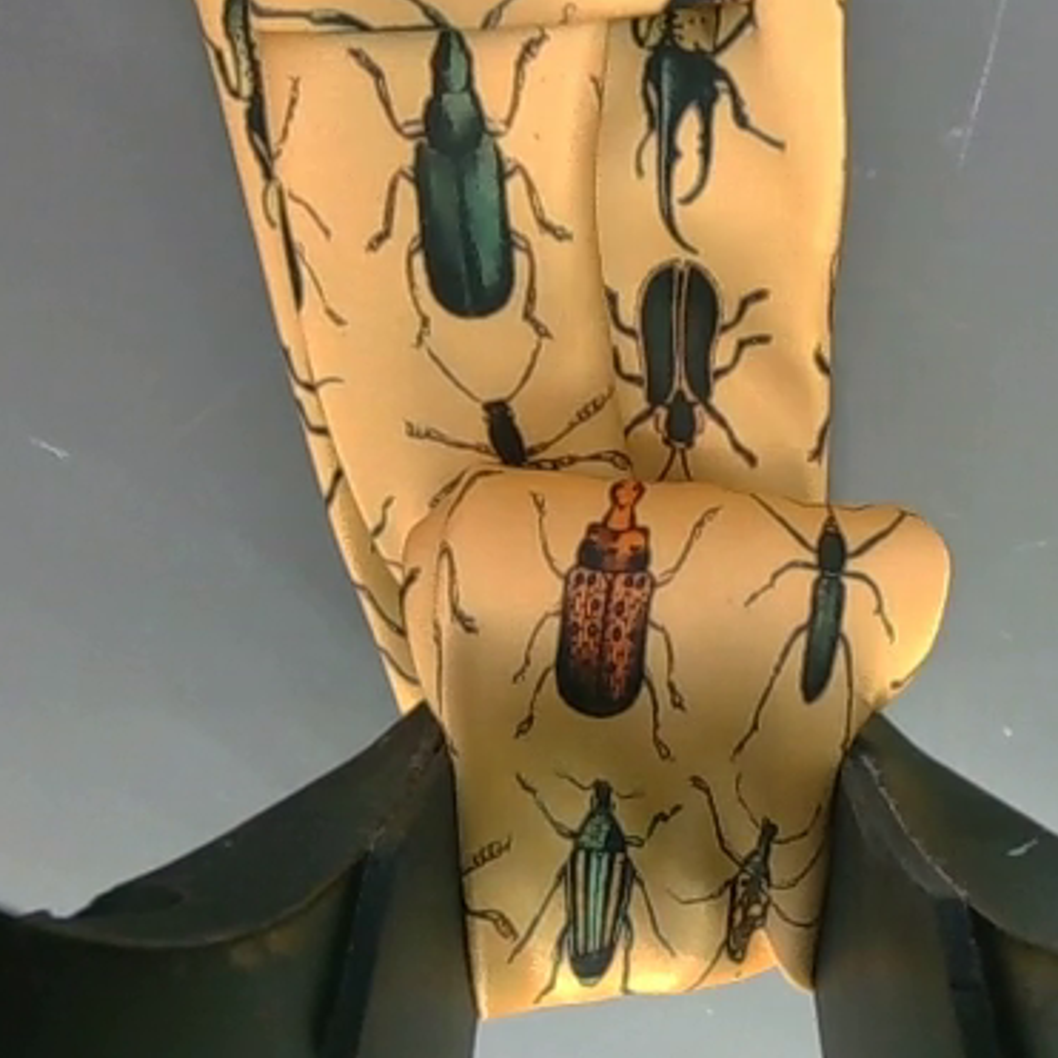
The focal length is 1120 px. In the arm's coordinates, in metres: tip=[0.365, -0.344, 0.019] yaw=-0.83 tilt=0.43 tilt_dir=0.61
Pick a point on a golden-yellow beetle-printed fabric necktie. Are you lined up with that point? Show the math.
Golden-yellow beetle-printed fabric necktie: pixel (531, 95)
Where the gripper would land: (646, 684)
Gap right in the image ≈ -0.011 m
Gap up in the image ≈ 0.075 m
Image right, in the arm's axes = (cos(yaw), sin(yaw)) = (cos(-0.83), sin(-0.83)) = (0.675, -0.738)
Image up, in the arm's axes = (-sin(yaw), cos(yaw)) = (0.738, 0.675)
Move = gap right × image right + gap up × image up = -0.011 × (0.675, -0.738) + 0.075 × (0.738, 0.675) = (0.048, 0.059) m
Target = tip + move = (0.365, -0.344) + (0.048, 0.059) = (0.413, -0.285) m
Length of the move = √(0.048² + 0.059²) = 0.076 m
Lined up (within 0.02 m)? 0.076 ≥ 0.02, so no
